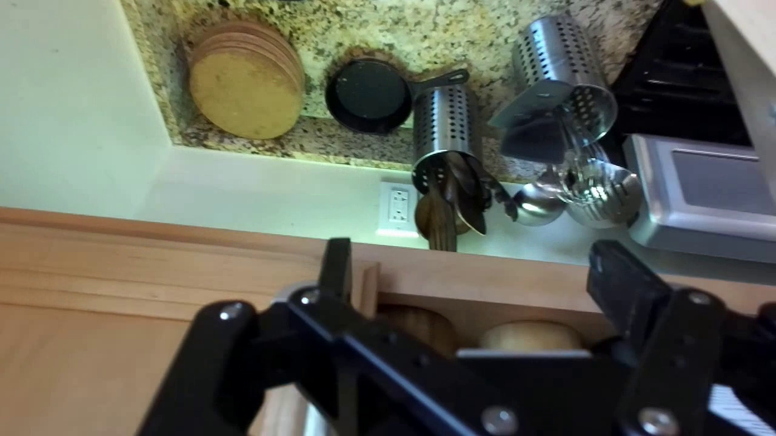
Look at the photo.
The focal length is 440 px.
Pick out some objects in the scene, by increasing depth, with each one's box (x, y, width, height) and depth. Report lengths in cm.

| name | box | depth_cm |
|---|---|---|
| metal slotted spoon | [566, 163, 77, 66] | 64.1 |
| perforated metal utensil holder | [512, 15, 105, 124] | 64.8 |
| metal ladle | [513, 168, 53, 58] | 65.4 |
| perforated metal utensil holder | [412, 84, 69, 110] | 73.7 |
| round tan coaster | [189, 48, 114, 91] | 74.4 |
| white electrical outlet | [377, 182, 41, 55] | 78.4 |
| small black skillet | [325, 58, 144, 76] | 81.5 |

